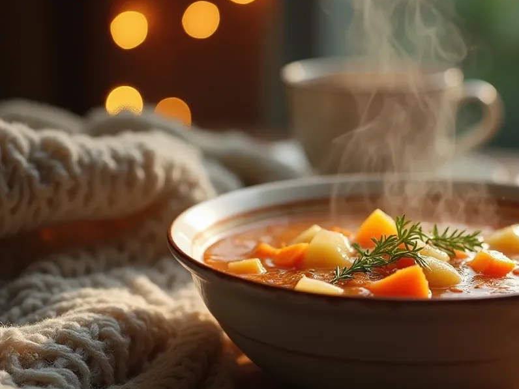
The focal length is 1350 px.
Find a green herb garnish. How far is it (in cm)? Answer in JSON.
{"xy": [405, 247], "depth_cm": 48.5}
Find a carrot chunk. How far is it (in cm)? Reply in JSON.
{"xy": [403, 285], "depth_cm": 45.1}
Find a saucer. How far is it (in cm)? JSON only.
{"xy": [448, 169], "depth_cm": 70.9}
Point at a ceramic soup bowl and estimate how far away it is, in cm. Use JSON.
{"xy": [408, 330], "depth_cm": 41.8}
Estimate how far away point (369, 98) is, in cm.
66.5
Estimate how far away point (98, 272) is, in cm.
54.2
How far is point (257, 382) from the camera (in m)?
0.484
